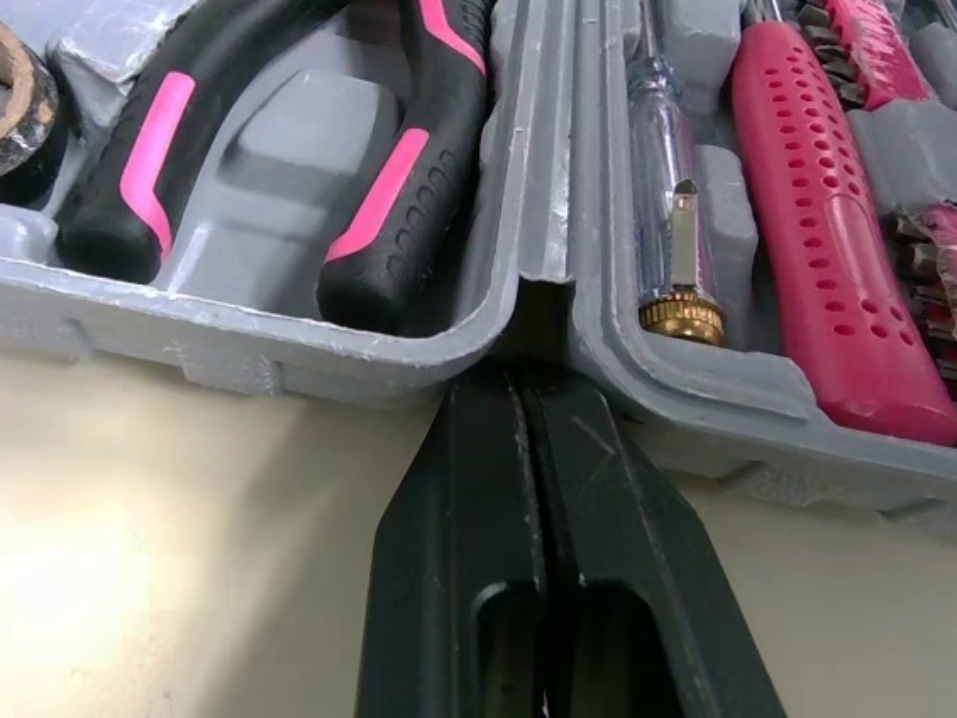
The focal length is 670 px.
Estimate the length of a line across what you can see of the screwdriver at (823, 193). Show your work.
Physical size ≈ 2.1 cm
Edges: (757, 218), (865, 178)
Size in the image = √((865 - 757)² + (218 - 178)²) = 115 px
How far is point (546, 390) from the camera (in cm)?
8.1
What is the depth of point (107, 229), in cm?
8.2
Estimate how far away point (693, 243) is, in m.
0.10
